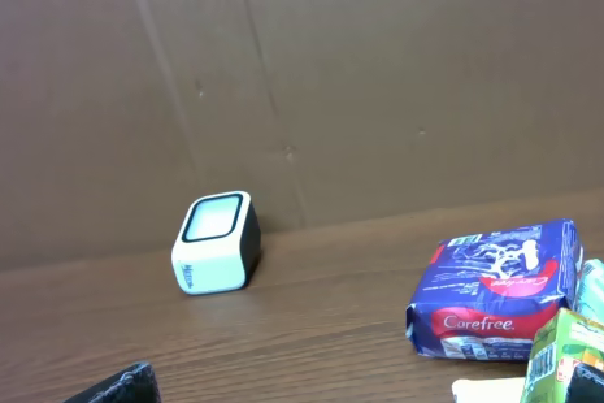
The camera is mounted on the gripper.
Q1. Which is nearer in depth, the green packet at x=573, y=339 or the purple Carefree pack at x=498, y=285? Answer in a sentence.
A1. Comparing the green packet at x=573, y=339 and the purple Carefree pack at x=498, y=285, the smaller distance from the camera belongs to the green packet.

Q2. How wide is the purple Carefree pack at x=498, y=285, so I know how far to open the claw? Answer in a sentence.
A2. For the purple Carefree pack at x=498, y=285, the width is 11.9 cm.

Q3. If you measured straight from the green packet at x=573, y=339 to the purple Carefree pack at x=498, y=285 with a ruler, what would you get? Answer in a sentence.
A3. The 3D distance between the green packet at x=573, y=339 and the purple Carefree pack at x=498, y=285 comes to 8.6 cm.

